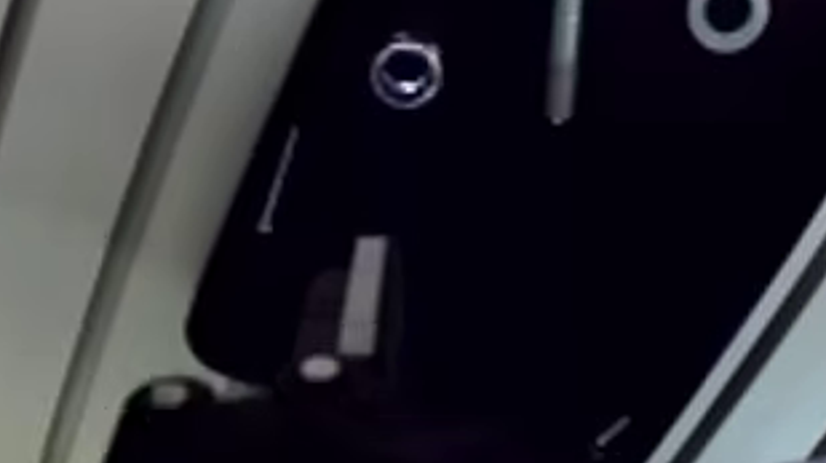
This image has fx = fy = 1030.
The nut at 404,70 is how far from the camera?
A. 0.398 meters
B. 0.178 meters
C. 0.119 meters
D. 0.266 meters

D. 0.266 meters

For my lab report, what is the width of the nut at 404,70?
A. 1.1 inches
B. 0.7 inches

B. 0.7 inches

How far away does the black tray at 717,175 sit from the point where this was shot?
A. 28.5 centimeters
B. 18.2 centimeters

A. 28.5 centimeters

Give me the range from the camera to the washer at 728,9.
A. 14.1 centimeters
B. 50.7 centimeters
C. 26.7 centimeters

C. 26.7 centimeters

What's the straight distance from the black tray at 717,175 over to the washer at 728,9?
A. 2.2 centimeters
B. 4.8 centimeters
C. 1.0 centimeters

B. 4.8 centimeters

